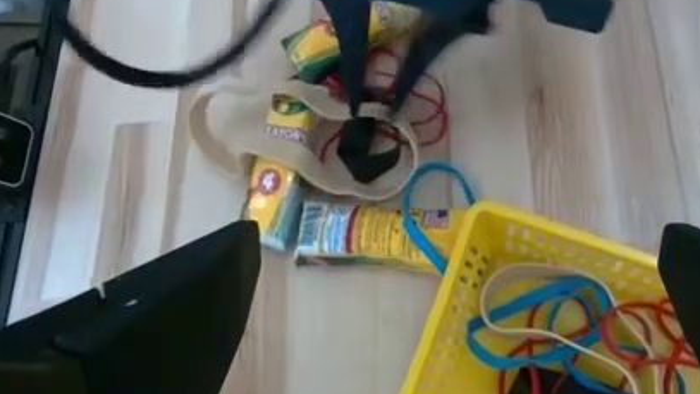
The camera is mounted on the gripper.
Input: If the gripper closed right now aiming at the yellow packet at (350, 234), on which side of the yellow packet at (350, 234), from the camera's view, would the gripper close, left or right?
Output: right
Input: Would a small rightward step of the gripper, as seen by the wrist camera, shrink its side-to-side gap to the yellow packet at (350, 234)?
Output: no
